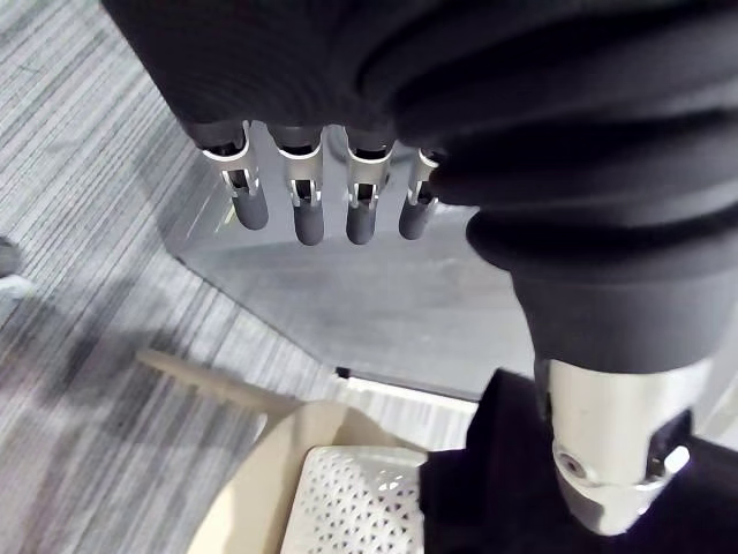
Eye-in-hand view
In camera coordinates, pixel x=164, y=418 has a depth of 57.7 cm.
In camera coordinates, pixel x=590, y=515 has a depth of 13.3 cm.
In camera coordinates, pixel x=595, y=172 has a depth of 4.9 cm.
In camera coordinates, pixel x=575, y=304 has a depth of 6.9 cm.
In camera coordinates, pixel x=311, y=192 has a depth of 15.9 cm.
